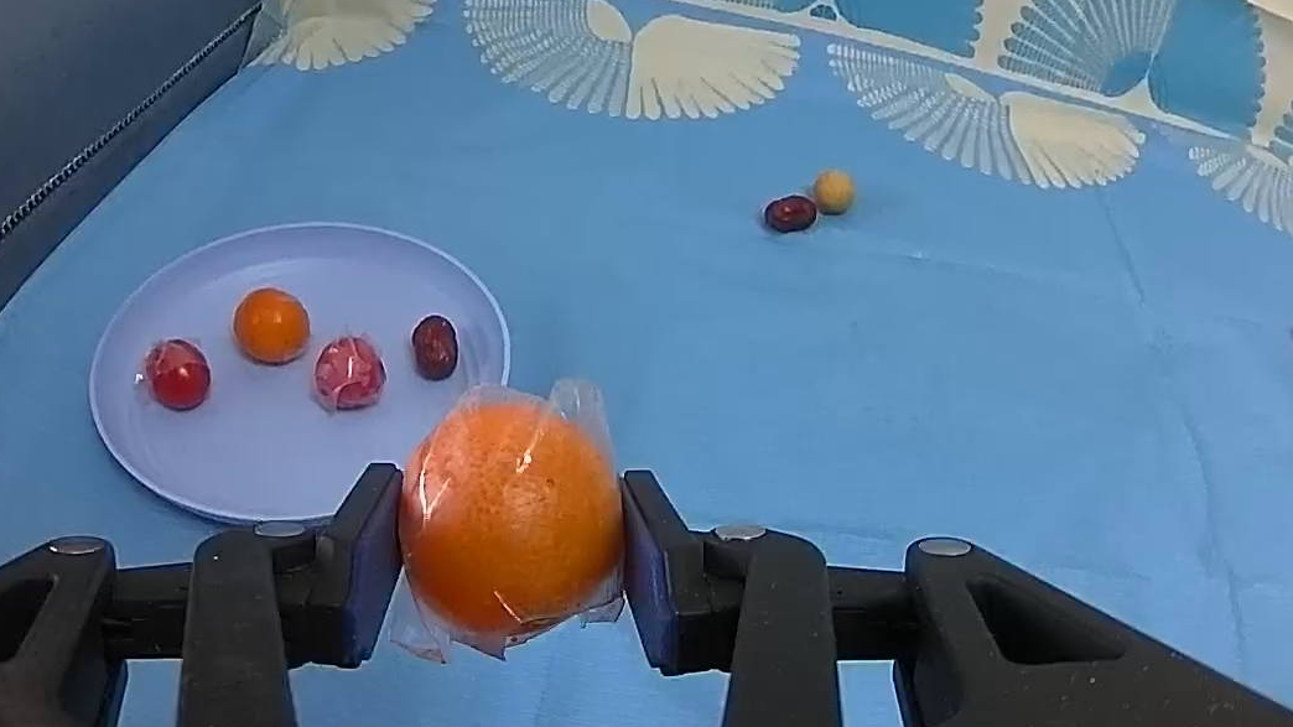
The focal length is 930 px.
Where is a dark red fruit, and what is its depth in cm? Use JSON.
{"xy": [180, 373], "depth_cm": 41.3}
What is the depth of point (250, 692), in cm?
6.5
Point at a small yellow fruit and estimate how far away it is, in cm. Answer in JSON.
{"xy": [832, 188], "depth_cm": 55.5}
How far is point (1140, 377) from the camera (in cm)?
44.4
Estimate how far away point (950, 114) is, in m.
0.662
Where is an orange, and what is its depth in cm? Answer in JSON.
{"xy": [509, 524], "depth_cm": 11.9}
